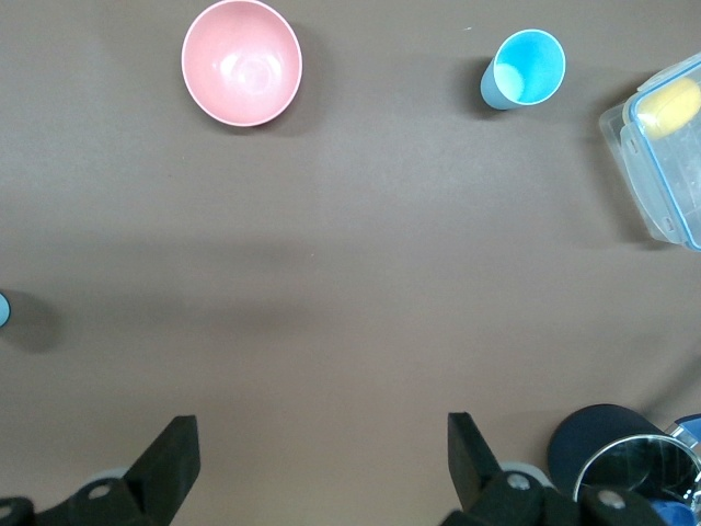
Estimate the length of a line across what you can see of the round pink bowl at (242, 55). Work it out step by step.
Physical size ~ 13.4 cm
Edges: (182, 63), (301, 63)
Size in pixels = 301 - 182 = 119 px
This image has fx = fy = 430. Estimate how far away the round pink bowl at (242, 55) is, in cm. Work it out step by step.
Depth = focal length * physical size / size in pixels = 430 * 13.4 / 119 = 48.4 cm
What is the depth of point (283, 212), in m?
0.56
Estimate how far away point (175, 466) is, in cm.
13.0
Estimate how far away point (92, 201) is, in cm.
55.2
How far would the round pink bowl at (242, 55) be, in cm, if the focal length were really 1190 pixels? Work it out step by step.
Depth = focal length * physical size / size in pixels = 1190 * 13.4 / 119 = 134.0 cm
